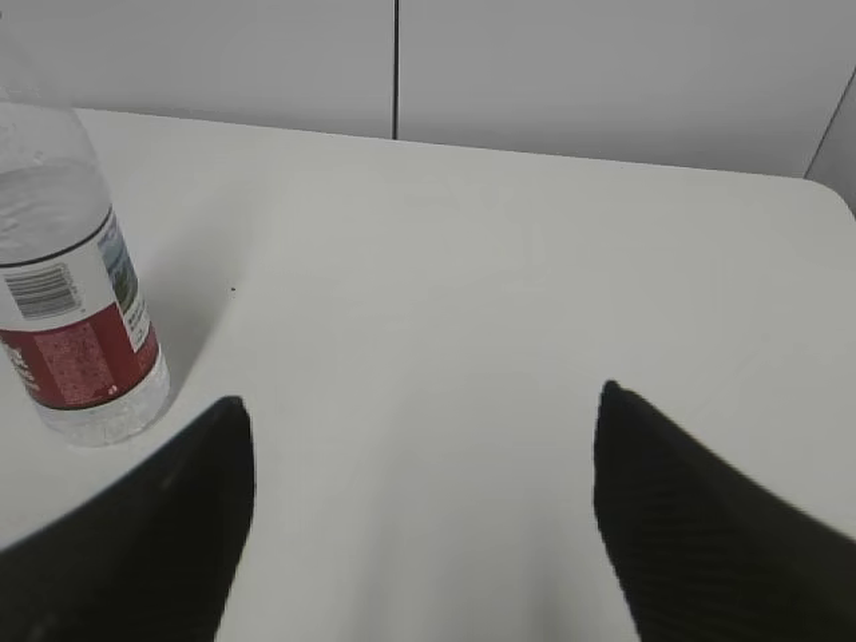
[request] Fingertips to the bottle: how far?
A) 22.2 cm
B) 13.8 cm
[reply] A
